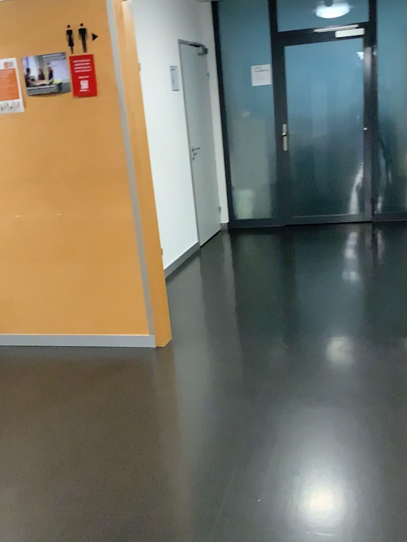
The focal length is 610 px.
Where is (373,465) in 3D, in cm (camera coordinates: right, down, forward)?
(67, 77, 237)

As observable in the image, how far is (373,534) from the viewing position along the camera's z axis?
77.9 inches

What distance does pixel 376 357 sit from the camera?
3392 millimetres

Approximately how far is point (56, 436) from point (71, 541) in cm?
79

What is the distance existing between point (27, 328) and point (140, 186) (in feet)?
4.12

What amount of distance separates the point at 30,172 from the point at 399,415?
2.52 m

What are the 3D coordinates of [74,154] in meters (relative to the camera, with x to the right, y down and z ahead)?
(-0.76, -0.68, 3.66)

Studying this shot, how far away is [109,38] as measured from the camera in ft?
11.2

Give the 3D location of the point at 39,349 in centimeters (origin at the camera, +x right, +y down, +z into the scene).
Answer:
(-106, 51, 400)

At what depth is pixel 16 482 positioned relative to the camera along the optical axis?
8.24ft

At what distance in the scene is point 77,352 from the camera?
153 inches

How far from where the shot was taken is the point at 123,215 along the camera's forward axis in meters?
3.67

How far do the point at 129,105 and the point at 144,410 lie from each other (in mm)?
1697

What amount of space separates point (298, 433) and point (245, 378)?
66cm

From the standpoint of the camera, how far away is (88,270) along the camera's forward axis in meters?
3.85

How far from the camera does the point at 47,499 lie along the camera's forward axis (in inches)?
93.2

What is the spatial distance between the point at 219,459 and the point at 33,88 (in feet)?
7.79

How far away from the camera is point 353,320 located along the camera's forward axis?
13.1ft
